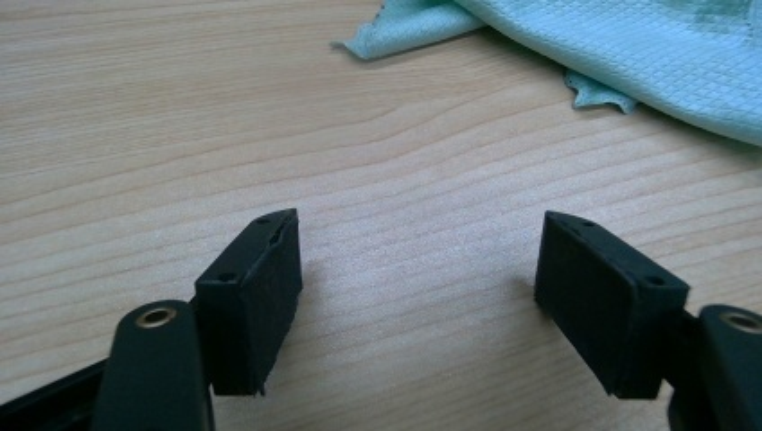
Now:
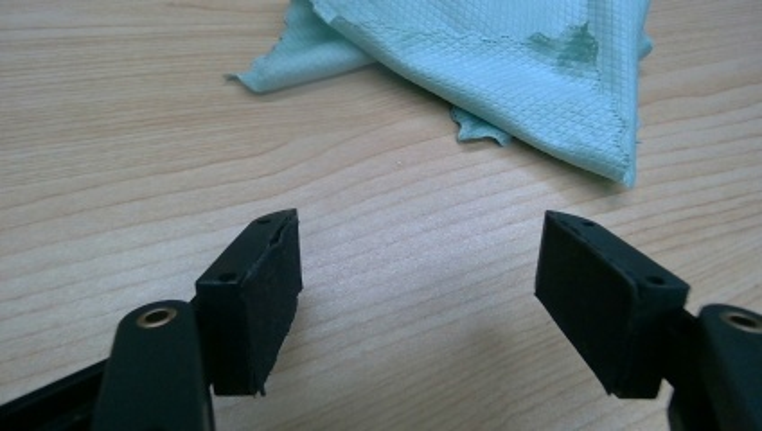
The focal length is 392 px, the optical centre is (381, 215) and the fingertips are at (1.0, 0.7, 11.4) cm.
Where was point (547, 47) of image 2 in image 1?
[682, 1]
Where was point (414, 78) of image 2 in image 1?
[527, 41]
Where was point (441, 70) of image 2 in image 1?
[558, 31]
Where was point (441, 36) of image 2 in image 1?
out of view
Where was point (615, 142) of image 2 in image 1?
out of view
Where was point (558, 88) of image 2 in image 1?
[697, 47]
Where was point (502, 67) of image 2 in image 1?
[627, 26]
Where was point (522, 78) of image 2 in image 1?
[652, 36]
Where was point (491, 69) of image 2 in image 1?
[614, 28]
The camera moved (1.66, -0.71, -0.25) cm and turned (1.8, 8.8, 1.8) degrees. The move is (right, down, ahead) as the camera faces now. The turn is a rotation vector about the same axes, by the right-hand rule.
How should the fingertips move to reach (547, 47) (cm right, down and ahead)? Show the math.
Match in image 1: (682, 1)
Lens distortion: small
With the camera's turn undone = (682, 1) rotated by (-1.8, -8.8, -1.8) degrees = (586, 28)
Shift in x = 586 − 547 = 39 px
Pixels from centre = 586 − 381 = 205 px
Depth = (focal length × move right − pixels from centre × move ahead) ÷ shift = (392 × 1.66 − 205 × (-0.25)) ÷ 39 = (650.72 − (-51.25)) ÷ 39 = 701.97 ÷ 39 = 18.0 cm
Right of the camera = (x − centre x) × depth ÷ focal length = (547 − 381) × 18.0 ÷ 392 = 7.6 cm
Down from the camera = (y − centre y) × depth ÷ focal length = (47 − 215) × 18.0 ÷ 392 = -7.7 cm
Offset = (right, down, depth) − fingertips = (7.6, -7.7, 18.0) − (1.0, 0.7, 11.4) = (6.6, -8.4, 6.6) cm
Between the fingers? no
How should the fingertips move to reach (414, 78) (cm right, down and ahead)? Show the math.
Match in image 1: (527, 41)
Lens distortion: small
With the camera's turn undone = (527, 41) rotated by (-1.8, -8.8, -1.8) degrees = (455, 59)
Shift in x = 455 − 414 = 41 px
Pixels from centre = 455 − 381 = 74 px
Depth = (focal length × move right − pixels from centre × move ahead) ÷ shift = (392 × 1.66 − 74 × (-0.25)) ÷ 41 = (650.72 − (-18.5)) ÷ 41 = 669.22 ÷ 41 = 16.3 cm
Right of the camera = (x − centre x) × depth ÷ focal length = (414 − 381) × 16.3 ÷ 392 = 1.4 cm
Down from the camera = (y − centre y) × depth ÷ focal length = (78 − 215) × 16.3 ÷ 392 = -5.7 cm
Offset = (right, down, depth) − fingertips = (1.4, -5.7, 16.3) − (1.0, 0.7, 11.4) = (0.4, -6.4, 4.9) cm
Between the fingers? no
